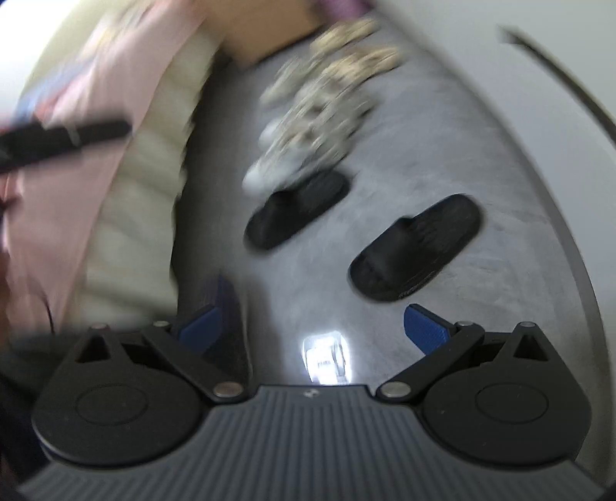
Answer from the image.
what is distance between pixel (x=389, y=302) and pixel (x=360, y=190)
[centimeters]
26.1 cm
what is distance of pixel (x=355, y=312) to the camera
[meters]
0.540 m
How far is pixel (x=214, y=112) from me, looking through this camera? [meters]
1.139 m
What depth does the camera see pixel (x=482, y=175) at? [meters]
0.524 m
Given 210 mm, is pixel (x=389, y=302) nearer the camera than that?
nope
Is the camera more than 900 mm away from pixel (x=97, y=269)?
nope
